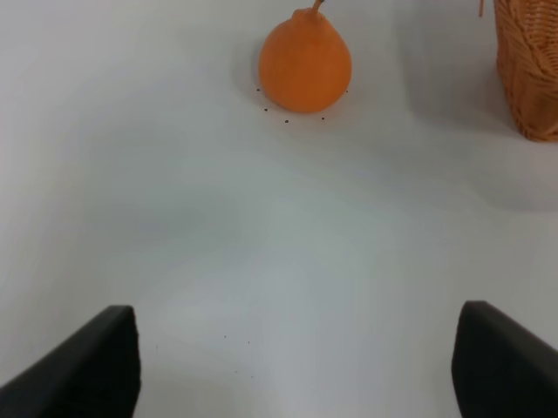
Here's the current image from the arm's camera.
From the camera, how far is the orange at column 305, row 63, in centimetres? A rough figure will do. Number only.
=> 45
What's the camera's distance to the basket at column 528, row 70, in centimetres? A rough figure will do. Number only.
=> 42
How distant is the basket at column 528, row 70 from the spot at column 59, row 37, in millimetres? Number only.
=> 442
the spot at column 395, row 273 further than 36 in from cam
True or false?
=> False
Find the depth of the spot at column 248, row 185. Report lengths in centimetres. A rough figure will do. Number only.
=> 45
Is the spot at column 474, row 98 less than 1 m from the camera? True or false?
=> True
